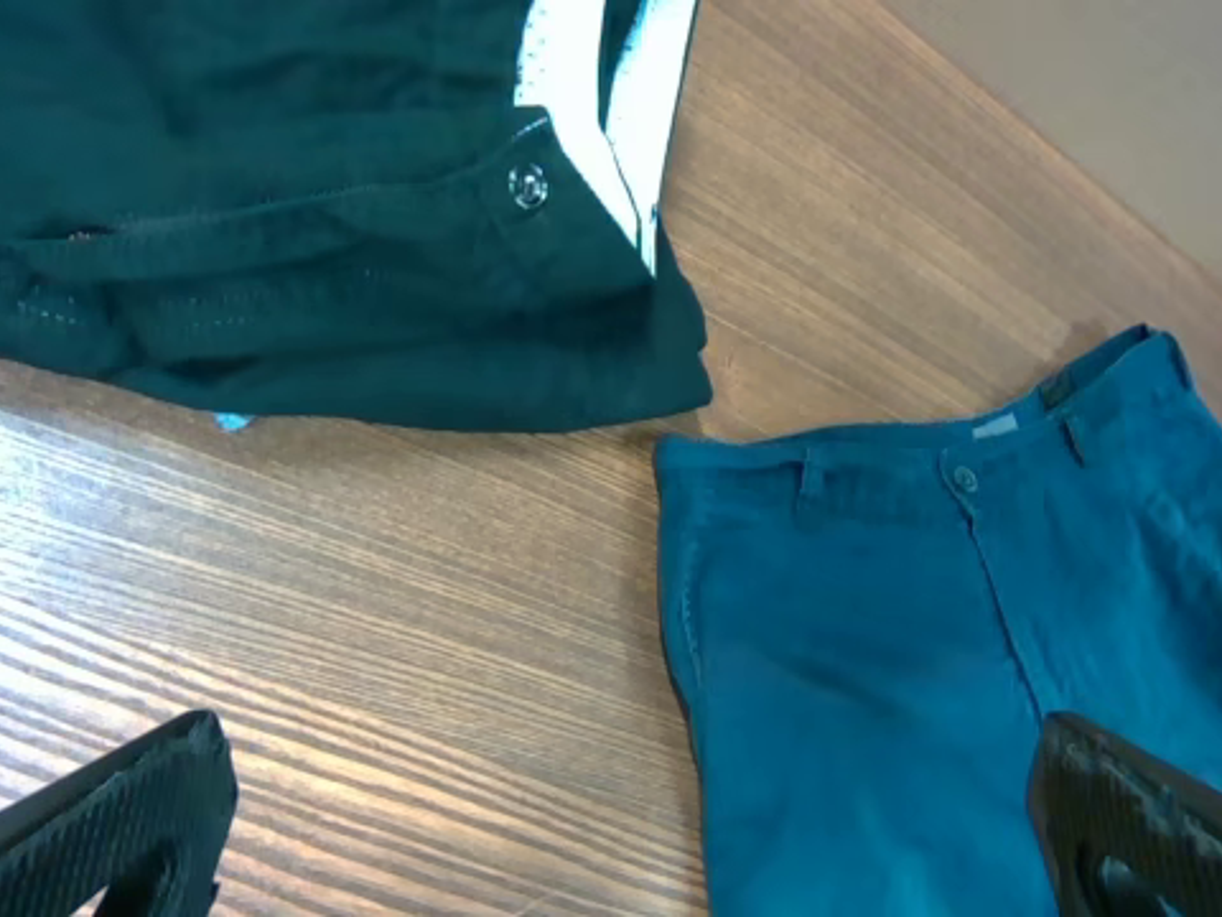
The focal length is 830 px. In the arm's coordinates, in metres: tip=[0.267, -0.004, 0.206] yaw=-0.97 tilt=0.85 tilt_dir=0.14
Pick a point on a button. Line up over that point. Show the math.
Button: at (525, 179)
Going straight down, the gripper lands at: (341, 712)
Error right in the image ≈ 0.029 m
Error up in the image ≈ 0.172 m
Image right, in the arm's axes = (cos(yaw), sin(yaw)) = (cos(-0.97), sin(-0.97)) = (0.565, -0.825)
Image up, in the arm's axes = (-sin(yaw), cos(yaw)) = (0.825, 0.565)
Move = error right × image right + error up × image up = 0.029 × (0.565, -0.825) + 0.172 × (0.825, 0.565) = (0.158, 0.073) m
Target = tip + move = (0.267, -0.004) + (0.158, 0.073) = (0.425, 0.069) m
Length of the move = √(0.158² + 0.073²) = 0.174 m
Already lined up (within 0.02 m)? 0.174 ≥ 0.02, so no
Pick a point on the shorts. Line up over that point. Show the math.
Shorts: at (248, 215)
Going straight down, the gripper lands at: (341, 712)
Error right in the image ≈ -0.051 m
Error up in the image ≈ 0.133 m
Image right, in the arm's axes = (cos(yaw), sin(yaw)) = (cos(-0.97), sin(-0.97)) = (0.565, -0.825)
Image up, in the arm's axes = (-sin(yaw), cos(yaw)) = (0.825, 0.565)
Move = error right × image right + error up × image up = -0.051 × (0.565, -0.825) + 0.133 × (0.825, 0.565) = (0.081, 0.117) m
Target = tip + move = (0.267, -0.004) + (0.081, 0.117) = (0.348, 0.113) m
Length of the move = √(0.081² + 0.117²) = 0.142 m
Already lined up (within 0.02 m)? 0.142 ≥ 0.02, so no
